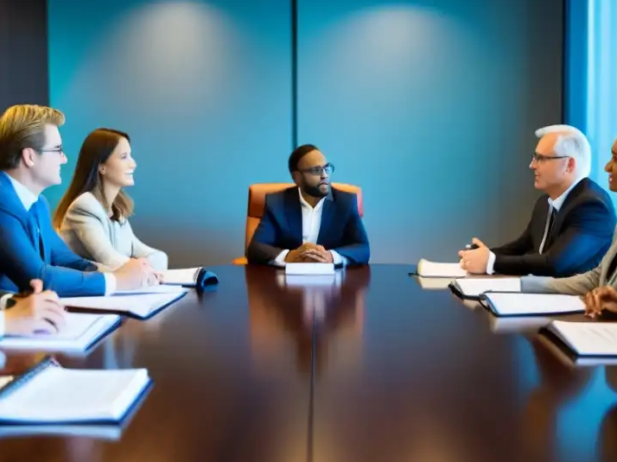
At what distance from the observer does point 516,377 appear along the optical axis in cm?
168

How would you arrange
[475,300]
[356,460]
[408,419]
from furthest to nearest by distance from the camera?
[475,300] > [408,419] > [356,460]

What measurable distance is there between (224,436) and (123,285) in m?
1.75

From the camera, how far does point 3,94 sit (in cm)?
592

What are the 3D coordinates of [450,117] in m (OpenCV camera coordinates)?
(1.09, -0.87, 6.52)

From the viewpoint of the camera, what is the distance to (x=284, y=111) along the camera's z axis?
21.7 ft

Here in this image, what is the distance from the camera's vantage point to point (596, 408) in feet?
4.71

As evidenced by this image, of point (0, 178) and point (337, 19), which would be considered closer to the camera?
point (0, 178)

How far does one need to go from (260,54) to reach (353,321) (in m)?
4.51

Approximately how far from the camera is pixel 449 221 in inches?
259

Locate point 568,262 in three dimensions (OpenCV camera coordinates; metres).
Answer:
(1.08, 0.13, 3.50)

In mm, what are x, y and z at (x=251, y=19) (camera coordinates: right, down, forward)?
(-437, -1613, 6566)

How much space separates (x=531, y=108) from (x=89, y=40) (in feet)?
11.2

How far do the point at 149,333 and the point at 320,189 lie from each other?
2.28m

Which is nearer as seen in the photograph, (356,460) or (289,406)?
(356,460)

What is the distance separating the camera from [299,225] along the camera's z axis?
4.39 meters

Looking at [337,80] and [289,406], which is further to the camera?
[337,80]

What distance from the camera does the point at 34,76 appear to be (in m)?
6.45

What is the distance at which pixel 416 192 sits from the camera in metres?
6.58

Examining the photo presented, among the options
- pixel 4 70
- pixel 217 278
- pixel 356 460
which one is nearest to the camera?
pixel 356 460

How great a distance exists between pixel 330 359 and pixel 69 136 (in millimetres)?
5307

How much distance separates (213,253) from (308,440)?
551cm

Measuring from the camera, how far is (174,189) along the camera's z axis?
6.69 meters
